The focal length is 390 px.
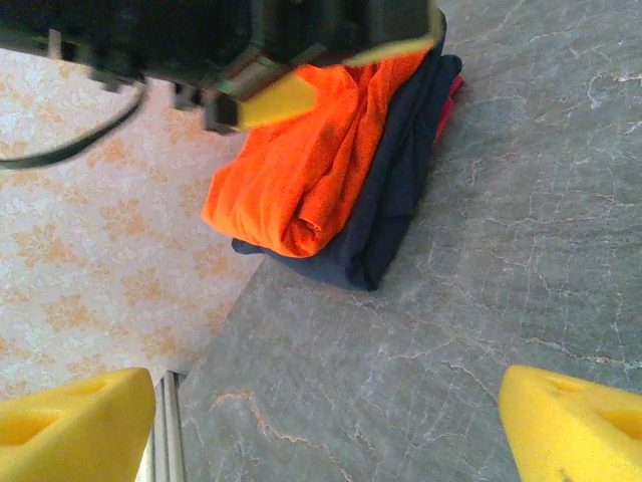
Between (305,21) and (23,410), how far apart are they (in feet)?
0.451

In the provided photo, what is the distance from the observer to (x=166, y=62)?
0.151m

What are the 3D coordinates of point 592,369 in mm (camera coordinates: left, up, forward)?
(-125, -62, 182)

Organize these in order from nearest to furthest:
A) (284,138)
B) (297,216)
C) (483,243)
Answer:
1. (483,243)
2. (297,216)
3. (284,138)

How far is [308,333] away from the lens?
0.360 meters

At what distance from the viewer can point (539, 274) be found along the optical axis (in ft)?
0.728

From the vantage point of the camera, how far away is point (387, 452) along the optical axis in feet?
0.800

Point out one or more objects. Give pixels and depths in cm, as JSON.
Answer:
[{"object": "orange shirt", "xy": [301, 171], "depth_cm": 28.5}, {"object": "metal rail", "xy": [166, 432], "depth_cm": 49.3}]

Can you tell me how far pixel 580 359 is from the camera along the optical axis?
0.615 ft

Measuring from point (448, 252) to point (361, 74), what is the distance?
15.7cm

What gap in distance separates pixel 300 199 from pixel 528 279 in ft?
0.514

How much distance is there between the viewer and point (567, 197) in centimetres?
22.9

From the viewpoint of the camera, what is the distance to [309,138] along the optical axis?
30.0cm

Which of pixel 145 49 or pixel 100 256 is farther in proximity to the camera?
pixel 100 256

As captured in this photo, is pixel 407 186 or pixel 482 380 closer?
pixel 482 380

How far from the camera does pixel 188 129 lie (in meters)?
0.474

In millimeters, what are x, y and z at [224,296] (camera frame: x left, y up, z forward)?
(148, -86, 574)

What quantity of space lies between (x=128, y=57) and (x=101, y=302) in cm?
45.0
